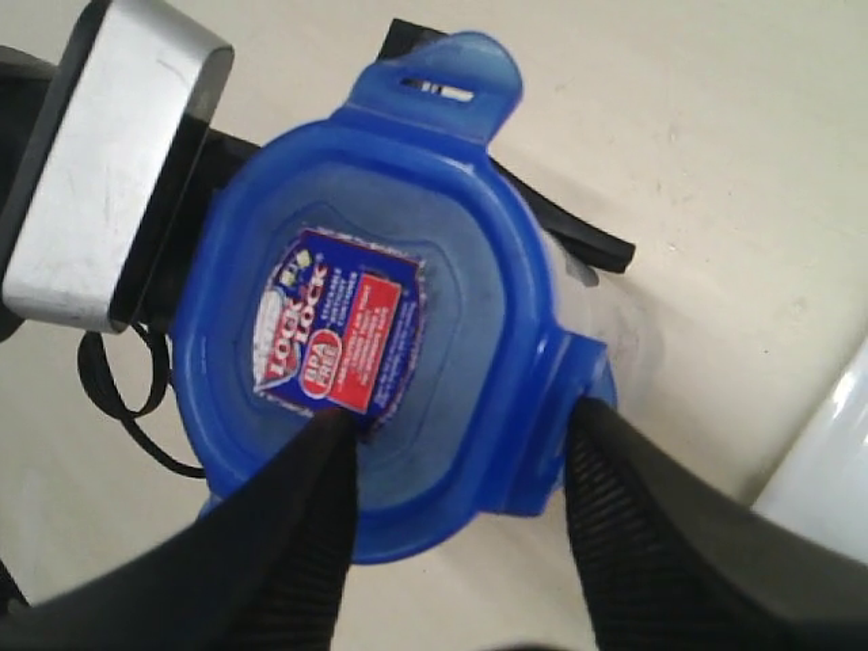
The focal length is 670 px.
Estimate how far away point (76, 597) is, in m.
0.06
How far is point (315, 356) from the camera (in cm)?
12.5
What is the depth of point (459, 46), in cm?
12.7
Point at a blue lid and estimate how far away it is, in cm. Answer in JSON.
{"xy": [372, 278], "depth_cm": 12.2}
